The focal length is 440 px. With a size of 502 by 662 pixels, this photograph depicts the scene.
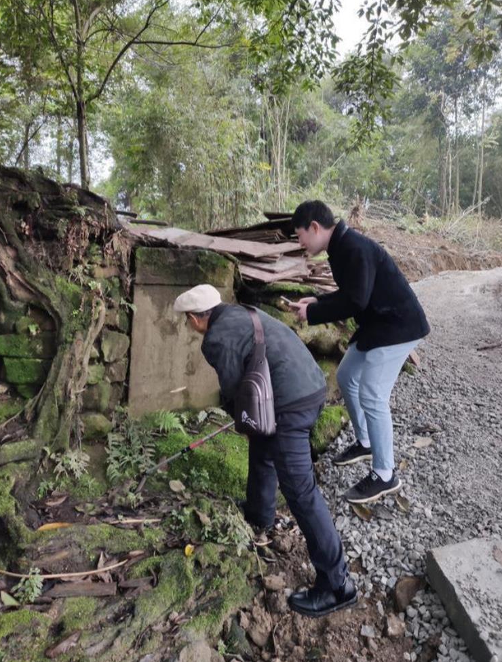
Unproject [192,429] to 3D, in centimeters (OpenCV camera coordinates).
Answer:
(-52, 88, 388)

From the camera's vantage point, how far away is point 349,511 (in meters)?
3.12

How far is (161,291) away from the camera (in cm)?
397

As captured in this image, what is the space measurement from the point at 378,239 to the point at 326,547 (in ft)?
35.7

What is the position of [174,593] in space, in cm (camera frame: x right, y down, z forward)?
(-44, 151, 250)

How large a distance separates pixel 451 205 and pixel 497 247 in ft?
14.3

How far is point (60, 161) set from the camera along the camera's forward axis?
594 inches

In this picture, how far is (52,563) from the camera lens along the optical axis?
2.57 metres

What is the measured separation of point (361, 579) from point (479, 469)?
4.52 feet

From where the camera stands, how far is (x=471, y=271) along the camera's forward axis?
32.1 ft

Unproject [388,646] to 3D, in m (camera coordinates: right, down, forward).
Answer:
(0.72, 1.66, 2.29)

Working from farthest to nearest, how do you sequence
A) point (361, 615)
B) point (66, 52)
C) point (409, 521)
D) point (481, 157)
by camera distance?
point (481, 157)
point (66, 52)
point (409, 521)
point (361, 615)

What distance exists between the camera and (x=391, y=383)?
2.96 m

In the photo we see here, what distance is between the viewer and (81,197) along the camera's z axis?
3726mm

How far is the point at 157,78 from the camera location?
30.5 ft

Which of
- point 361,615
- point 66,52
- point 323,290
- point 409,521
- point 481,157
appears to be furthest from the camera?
point 481,157

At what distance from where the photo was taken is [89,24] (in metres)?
6.53

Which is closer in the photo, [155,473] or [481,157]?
[155,473]

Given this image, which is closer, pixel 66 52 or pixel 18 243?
pixel 18 243

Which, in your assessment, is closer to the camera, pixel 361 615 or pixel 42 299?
pixel 361 615

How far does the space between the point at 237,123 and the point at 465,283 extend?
221 inches

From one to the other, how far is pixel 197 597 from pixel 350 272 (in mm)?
2149

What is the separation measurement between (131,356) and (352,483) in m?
2.15
